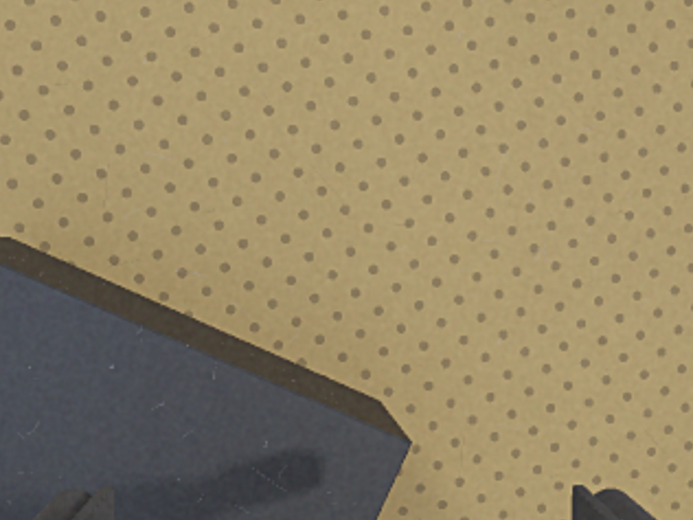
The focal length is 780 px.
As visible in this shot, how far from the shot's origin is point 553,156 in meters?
0.293

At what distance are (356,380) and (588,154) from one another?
121mm

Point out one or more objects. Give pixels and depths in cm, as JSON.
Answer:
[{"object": "box", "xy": [75, 409], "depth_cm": 21.4}]

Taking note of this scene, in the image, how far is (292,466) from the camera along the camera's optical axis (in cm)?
22.2

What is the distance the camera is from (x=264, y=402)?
0.220 m

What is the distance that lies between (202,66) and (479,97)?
0.100 m

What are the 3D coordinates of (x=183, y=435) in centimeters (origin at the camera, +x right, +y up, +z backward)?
(-4.6, -4.9, -21.8)

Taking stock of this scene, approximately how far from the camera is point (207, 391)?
218 mm

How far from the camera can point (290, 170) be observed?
0.282m

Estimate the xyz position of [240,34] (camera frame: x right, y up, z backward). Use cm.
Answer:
(-3.8, 7.9, -27.9)

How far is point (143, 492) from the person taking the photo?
0.712 ft

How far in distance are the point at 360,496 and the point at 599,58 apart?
18.3cm

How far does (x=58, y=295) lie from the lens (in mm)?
213

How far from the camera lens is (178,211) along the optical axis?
27.8 centimetres
